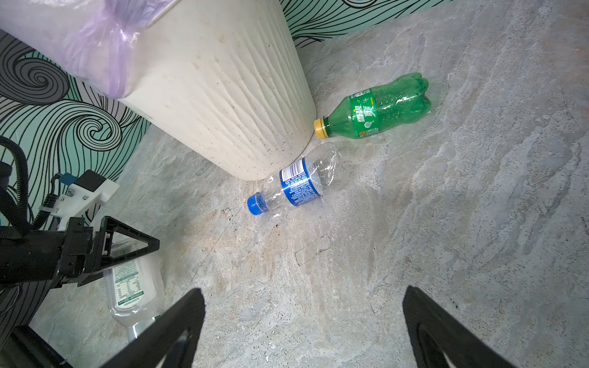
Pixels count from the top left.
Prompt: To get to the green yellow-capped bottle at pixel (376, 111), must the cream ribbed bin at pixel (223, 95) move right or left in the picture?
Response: Right.

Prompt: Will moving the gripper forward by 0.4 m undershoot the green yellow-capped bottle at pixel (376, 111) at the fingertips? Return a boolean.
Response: False

